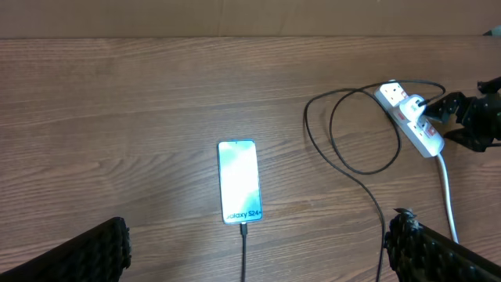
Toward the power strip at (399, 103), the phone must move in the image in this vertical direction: up.
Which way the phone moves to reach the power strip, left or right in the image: right.
